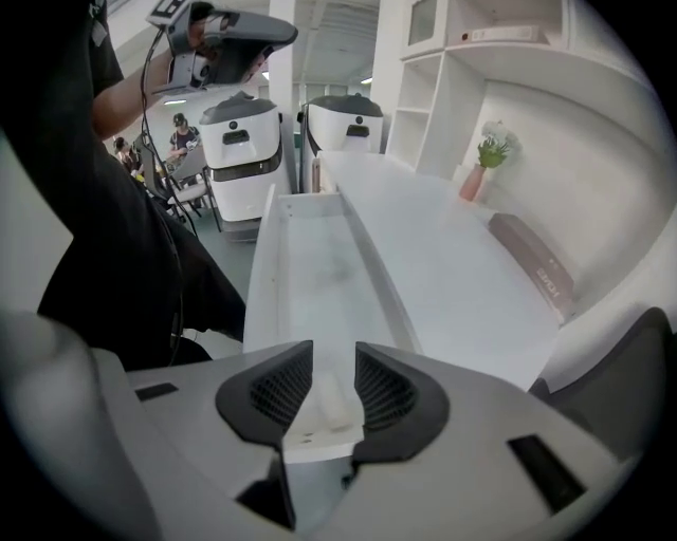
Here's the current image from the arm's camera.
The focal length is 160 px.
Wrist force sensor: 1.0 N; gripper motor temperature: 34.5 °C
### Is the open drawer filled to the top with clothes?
No, it isn't.

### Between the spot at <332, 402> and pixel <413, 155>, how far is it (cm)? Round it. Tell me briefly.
Around 110 cm.

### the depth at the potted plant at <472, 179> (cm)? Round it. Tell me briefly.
Estimated at 42 cm.

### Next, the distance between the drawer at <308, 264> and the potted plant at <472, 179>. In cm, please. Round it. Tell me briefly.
Roughly 62 cm in a straight line.

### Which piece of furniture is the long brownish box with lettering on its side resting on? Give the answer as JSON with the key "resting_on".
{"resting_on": "white desk"}

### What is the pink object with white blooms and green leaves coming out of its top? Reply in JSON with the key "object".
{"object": "vase"}

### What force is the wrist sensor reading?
1.0 N

